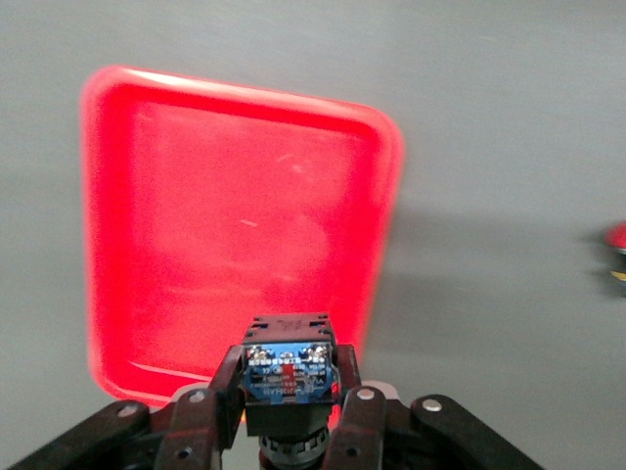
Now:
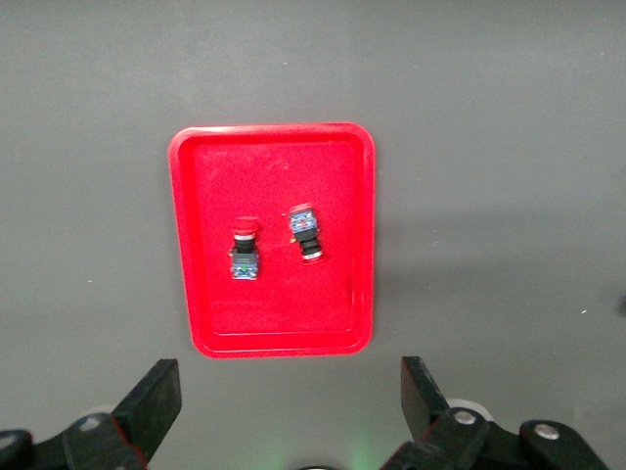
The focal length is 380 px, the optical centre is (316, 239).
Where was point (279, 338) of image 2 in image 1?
hidden
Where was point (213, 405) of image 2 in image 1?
hidden
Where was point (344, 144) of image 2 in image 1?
[356, 138]
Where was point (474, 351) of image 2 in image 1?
hidden
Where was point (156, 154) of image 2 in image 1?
[75, 101]
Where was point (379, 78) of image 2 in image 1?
[428, 46]
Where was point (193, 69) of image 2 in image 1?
out of view
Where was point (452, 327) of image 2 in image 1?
hidden
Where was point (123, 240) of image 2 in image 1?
[18, 217]
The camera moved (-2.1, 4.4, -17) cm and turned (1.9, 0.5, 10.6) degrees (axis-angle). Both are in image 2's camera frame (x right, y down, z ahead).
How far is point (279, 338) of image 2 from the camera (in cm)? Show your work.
Same point in image 1: hidden, so can't triangulate
Depth by eye ≈ 57.7 cm
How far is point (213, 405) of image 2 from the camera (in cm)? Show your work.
Same point in image 1: hidden, so can't triangulate
Depth by eye ≈ 61.9 cm
